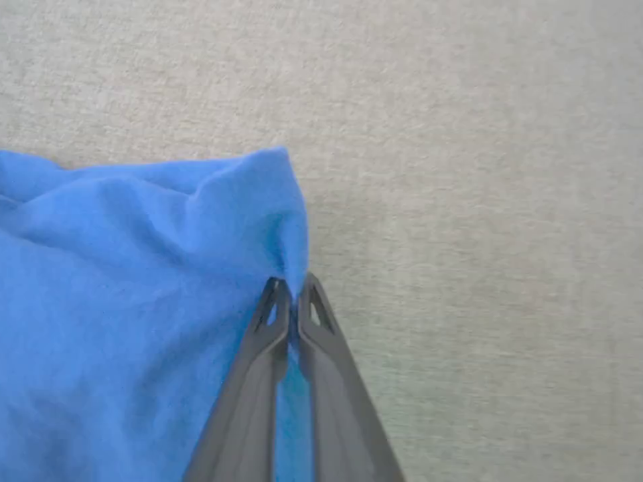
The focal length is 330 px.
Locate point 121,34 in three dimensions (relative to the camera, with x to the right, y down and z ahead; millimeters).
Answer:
(-117, -121, 180)

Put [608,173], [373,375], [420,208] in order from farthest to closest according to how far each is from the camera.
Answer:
[608,173], [420,208], [373,375]

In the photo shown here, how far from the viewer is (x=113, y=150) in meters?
0.158

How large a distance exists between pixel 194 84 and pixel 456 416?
211 mm

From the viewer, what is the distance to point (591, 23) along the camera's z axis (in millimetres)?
235

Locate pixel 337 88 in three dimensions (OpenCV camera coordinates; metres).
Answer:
(0.008, -0.085, 0.184)

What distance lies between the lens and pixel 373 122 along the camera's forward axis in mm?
181

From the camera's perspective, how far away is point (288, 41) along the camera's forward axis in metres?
0.191

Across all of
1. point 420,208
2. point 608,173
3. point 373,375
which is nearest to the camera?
point 373,375

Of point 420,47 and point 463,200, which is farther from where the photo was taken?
point 420,47

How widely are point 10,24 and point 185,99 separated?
12.8 cm

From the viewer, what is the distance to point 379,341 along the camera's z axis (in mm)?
153

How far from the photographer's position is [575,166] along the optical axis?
19.2 cm

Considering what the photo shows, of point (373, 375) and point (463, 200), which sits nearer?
point (373, 375)

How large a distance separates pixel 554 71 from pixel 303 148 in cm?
17.0

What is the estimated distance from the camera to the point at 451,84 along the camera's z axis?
0.644 feet

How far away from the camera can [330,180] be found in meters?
0.168

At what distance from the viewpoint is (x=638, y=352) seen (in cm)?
17.0

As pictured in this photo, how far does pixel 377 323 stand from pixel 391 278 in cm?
2.2

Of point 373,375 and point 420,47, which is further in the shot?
point 420,47

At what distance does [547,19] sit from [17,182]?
33.3 centimetres

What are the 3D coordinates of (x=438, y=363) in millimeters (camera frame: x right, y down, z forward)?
(53, 56, 155)

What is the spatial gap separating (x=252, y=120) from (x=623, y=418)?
235 millimetres
